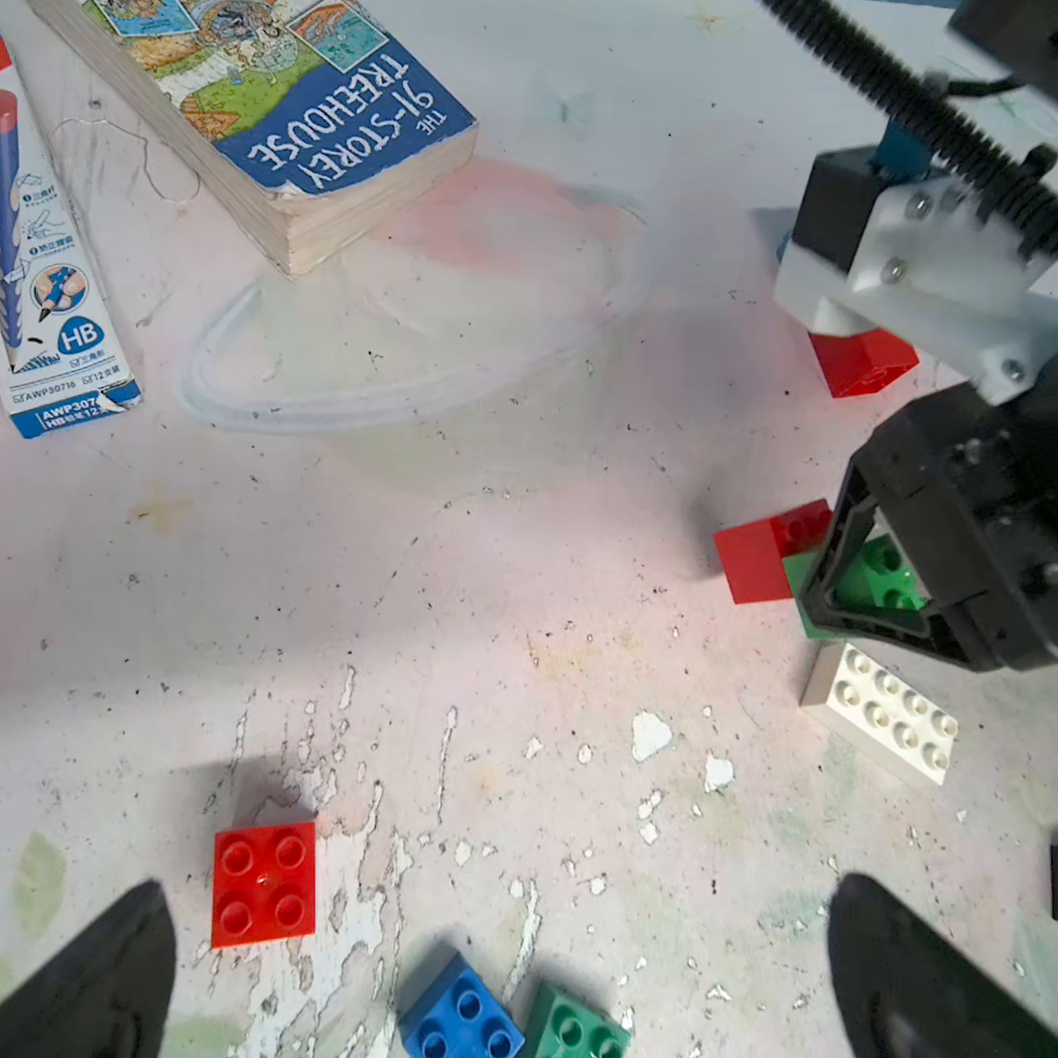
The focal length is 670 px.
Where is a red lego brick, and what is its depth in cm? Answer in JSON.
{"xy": [267, 857], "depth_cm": 21.8}
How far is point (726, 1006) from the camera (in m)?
0.27
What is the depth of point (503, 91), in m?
0.40
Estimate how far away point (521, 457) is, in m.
0.33
